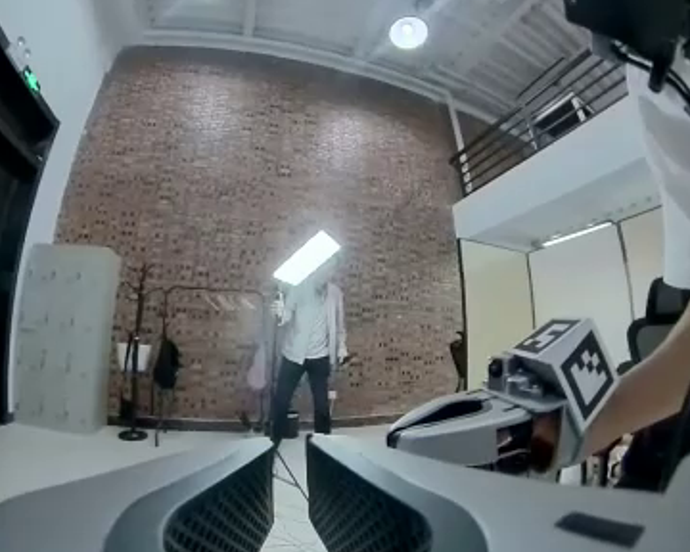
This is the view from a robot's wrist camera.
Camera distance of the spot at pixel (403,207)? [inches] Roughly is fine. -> I'd estimate 164 in.
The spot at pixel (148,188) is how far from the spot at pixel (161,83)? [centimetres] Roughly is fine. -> They're about 177 cm apart.
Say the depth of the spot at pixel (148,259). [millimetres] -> The camera is 2714 mm from the spot at pixel (148,259).
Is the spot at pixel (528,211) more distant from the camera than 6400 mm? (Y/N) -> N
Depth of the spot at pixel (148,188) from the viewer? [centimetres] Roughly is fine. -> Its depth is about 286 cm.
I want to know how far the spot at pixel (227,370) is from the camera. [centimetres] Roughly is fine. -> Roughly 281 cm from the viewpoint.
